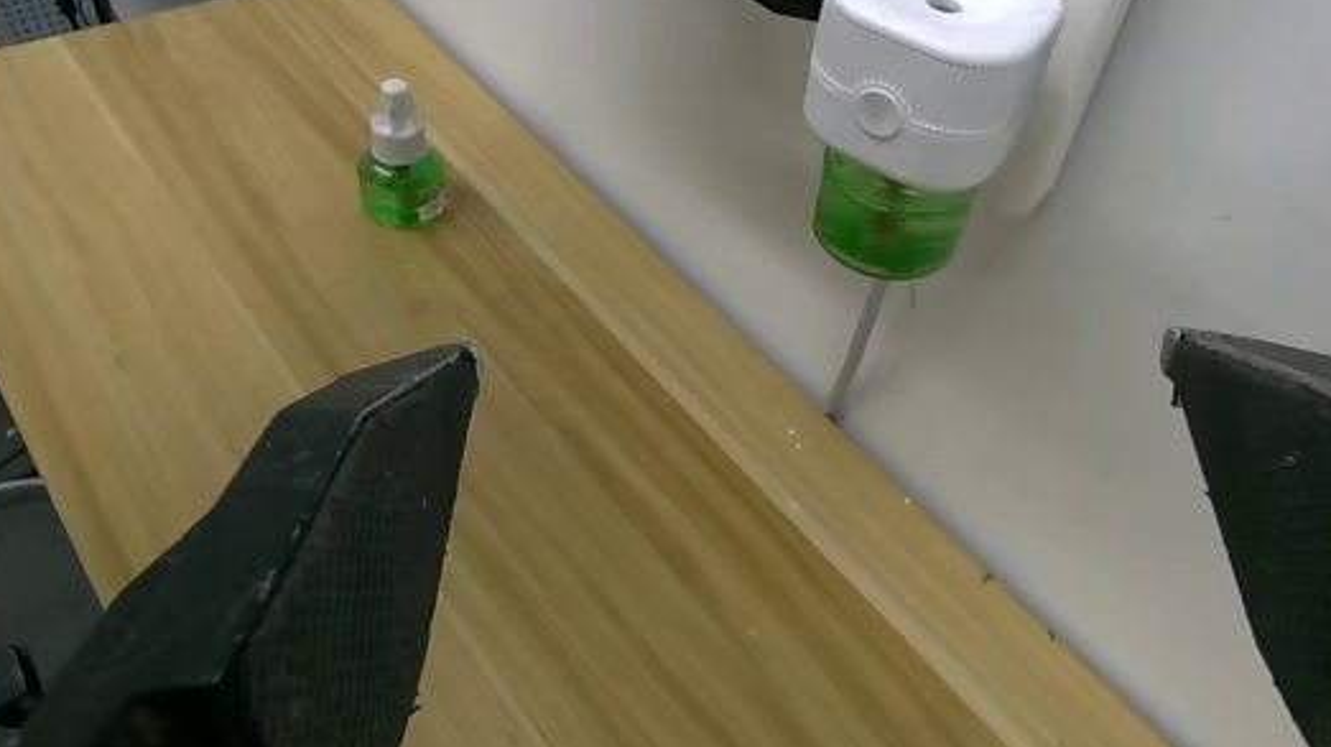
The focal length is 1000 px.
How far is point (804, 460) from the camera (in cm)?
45.4
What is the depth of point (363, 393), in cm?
8.2
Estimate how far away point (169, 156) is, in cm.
53.4
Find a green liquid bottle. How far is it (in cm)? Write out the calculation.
Position in the image: (891, 230)
Opposite edges: (820, 205), (957, 243)
Apparent size = √((957 - 820)² + (243 - 205)²) = 142 px
Physical size ≈ 4.7 cm
Distance = focal length · physical size / apparent size = 1000 · 4.7 / 142 = 33.1 cm
